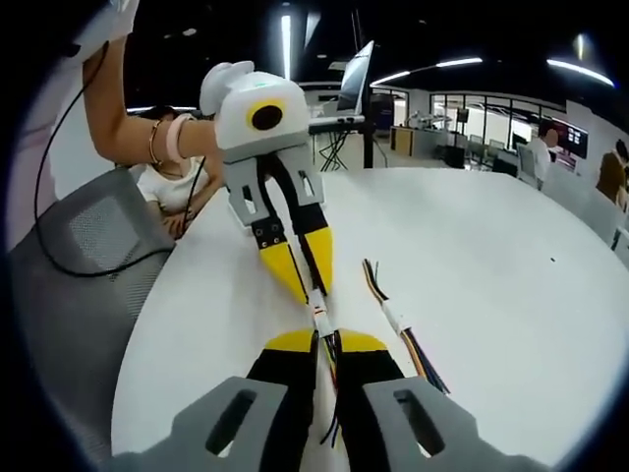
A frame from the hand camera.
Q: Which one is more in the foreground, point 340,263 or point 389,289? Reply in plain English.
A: Point 389,289 is closer.
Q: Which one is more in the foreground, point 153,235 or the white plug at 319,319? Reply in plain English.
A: The white plug at 319,319 is closer.
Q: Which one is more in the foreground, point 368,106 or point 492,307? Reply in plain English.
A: Point 492,307 is closer.
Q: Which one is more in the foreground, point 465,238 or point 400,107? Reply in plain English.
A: Point 465,238 is closer.
